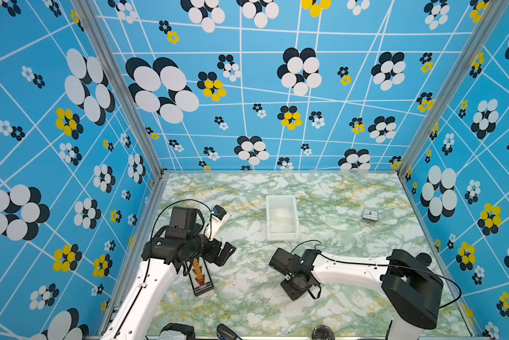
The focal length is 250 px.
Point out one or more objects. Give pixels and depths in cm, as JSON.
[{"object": "small silver square object", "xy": [370, 214], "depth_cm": 104.2}]
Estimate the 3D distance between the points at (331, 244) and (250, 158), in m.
0.542
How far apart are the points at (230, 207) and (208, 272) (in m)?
0.296
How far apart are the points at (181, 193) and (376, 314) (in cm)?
89.6
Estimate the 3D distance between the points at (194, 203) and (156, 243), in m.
0.581
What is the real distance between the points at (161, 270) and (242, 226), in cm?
54.8
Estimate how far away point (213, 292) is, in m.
0.869
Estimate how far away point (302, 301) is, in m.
0.848
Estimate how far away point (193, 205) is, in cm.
110.9
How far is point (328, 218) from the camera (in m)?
1.057
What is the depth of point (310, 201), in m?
1.116
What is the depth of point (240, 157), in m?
1.216
